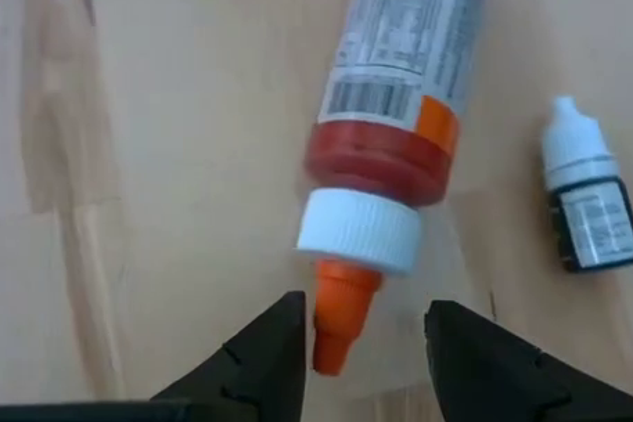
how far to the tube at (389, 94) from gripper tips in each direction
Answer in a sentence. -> 2mm right, 51mm up and 0mm forward to get there.
